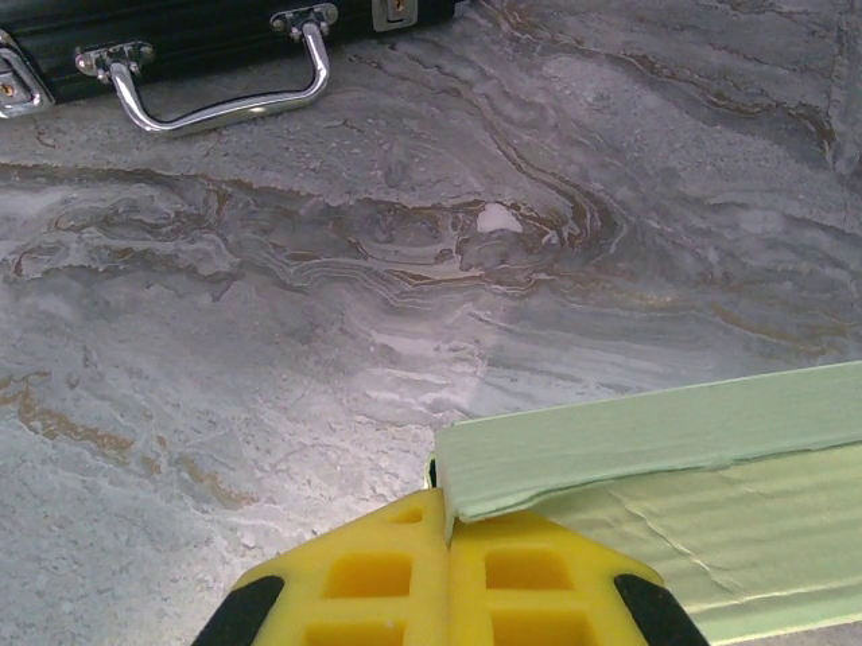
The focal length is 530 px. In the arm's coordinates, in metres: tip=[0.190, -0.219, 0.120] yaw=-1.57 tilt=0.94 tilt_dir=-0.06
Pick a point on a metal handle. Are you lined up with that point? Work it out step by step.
Metal handle: at (115, 66)
Where the gripper would land if it went straight down: (419, 564)
Gap right in the picture ~ -0.151 m
Gap up in the picture ~ 0.214 m
Picture right, in the arm's axes = (cos(yaw), sin(yaw)) = (cos(-1.57), sin(-1.57)) = (0.001, -1.000)
Picture up, in the arm's axes = (-sin(yaw), cos(yaw)) = (1.000, 0.001)
Move = gap right * picture right + gap up * picture up = -0.151 * (0.001, -1.000) + 0.214 * (1.000, 0.001) = (0.214, 0.151) m
New position = tip + move = (0.190, -0.219) + (0.214, 0.151) = (0.404, -0.068) m
Distance to move = sqrt(0.214**2 + 0.151**2) = 0.262 m
Lined up (within 0.02 m)? 0.262 >= 0.02, so no
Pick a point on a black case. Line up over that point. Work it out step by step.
Black case: at (186, 37)
Where the gripper would land if it went straight down: (419, 564)
Gap right in the picture ~ -0.123 m
Gap up in the picture ~ 0.238 m
Picture right, in the arm's axes = (cos(yaw), sin(yaw)) = (cos(-1.57), sin(-1.57)) = (0.001, -1.000)
Picture up, in the arm's axes = (-sin(yaw), cos(yaw)) = (1.000, 0.001)
Move = gap right * picture right + gap up * picture up = -0.123 * (0.001, -1.000) + 0.238 * (1.000, 0.001) = (0.238, 0.123) m
New position = tip + move = (0.190, -0.219) + (0.238, 0.123) = (0.428, -0.096) m
Distance to move = sqrt(0.238**2 + 0.123**2) = 0.268 m
Lined up before moving (within 0.02 m)? 0.268 >= 0.02, so no
